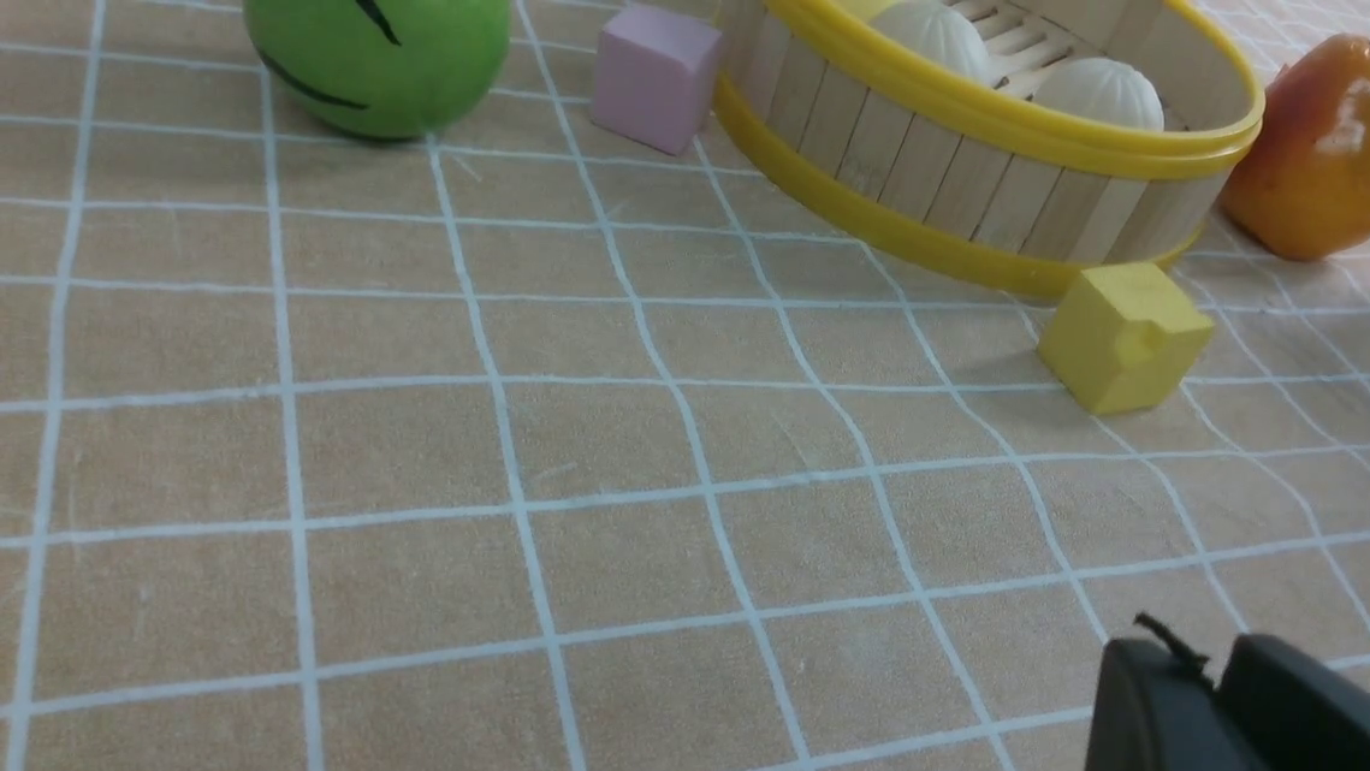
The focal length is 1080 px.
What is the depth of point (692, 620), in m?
0.251
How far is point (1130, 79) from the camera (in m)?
0.395
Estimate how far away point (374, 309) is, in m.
0.289
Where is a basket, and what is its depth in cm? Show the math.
Location: (1013, 194)
Edges: (740, 148), (1247, 148)
Apparent size = 1247 - 740 = 507 px
Actual size ≈ 18.2 cm
Distance = focal length × actual size / apparent size = 1080 × 18.2 / 507 = 38.8 cm
